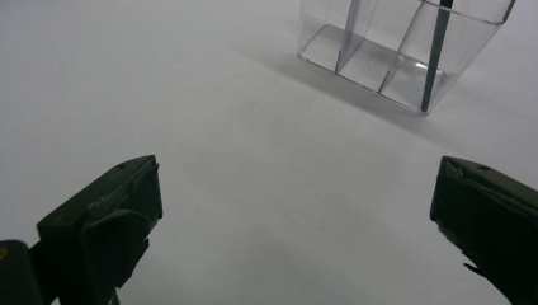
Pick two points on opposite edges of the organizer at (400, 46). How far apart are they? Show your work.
Actual size ≈ 13.5 cm
Opposite edges: (300, 57), (475, 57)
Size in the image = 475 - 300 = 175 px
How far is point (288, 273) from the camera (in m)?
0.174
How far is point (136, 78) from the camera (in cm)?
25.7
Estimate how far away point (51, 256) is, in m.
0.057
